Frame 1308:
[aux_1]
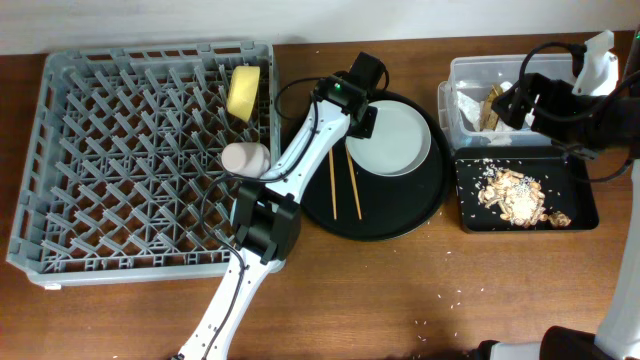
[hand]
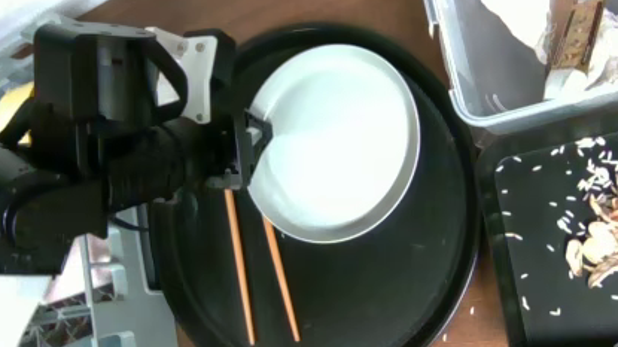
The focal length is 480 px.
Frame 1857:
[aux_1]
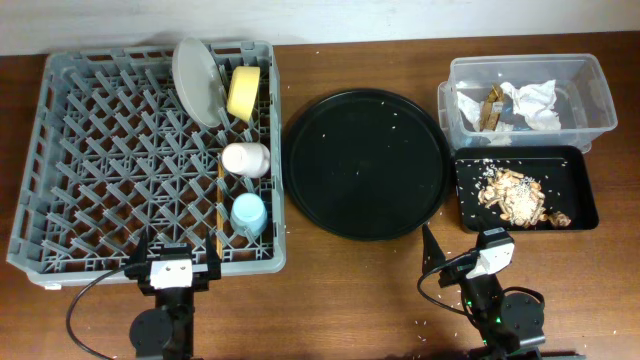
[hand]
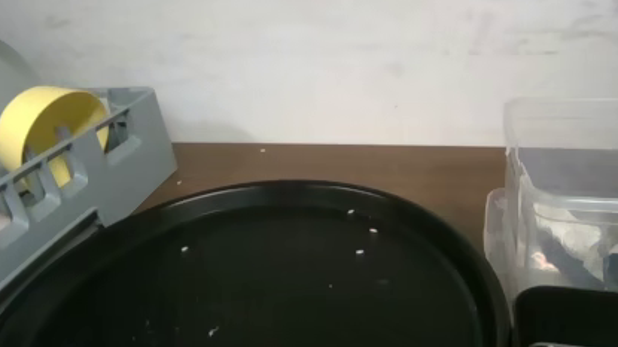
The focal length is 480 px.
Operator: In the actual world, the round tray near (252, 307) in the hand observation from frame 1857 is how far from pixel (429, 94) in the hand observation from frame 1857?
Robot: As the crow flies, the round tray near (252, 307) in the hand observation from frame 1857 to pixel (429, 94) in the hand observation from frame 1857 is 35.5 centimeters.
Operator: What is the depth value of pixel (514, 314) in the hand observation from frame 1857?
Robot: Seen from the camera, pixel (514, 314) in the hand observation from frame 1857 lies at a depth of 29.9 centimeters.
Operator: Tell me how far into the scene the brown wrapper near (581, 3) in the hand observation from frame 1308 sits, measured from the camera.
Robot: The brown wrapper near (581, 3) in the hand observation from frame 1308 appears at a camera distance of 35.1 centimeters.
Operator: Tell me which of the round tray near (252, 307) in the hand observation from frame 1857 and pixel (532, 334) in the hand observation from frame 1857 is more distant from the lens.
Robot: In terms of distance to the camera, between the round tray near (252, 307) in the hand observation from frame 1857 and pixel (532, 334) in the hand observation from frame 1857 the larger belongs to the round tray near (252, 307) in the hand observation from frame 1857.
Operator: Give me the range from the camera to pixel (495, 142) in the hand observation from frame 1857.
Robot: Pixel (495, 142) in the hand observation from frame 1857 lies at roughly 59.3 centimeters from the camera.
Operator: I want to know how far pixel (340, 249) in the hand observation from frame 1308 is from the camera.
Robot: The depth at pixel (340, 249) in the hand observation from frame 1308 is 45.8 centimeters.
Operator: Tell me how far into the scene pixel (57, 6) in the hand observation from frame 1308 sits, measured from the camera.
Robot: In camera coordinates, pixel (57, 6) in the hand observation from frame 1308 has a depth of 65.6 centimeters.
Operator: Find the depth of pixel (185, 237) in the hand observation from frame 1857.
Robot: Pixel (185, 237) in the hand observation from frame 1857 appears at a camera distance of 46.1 centimeters.
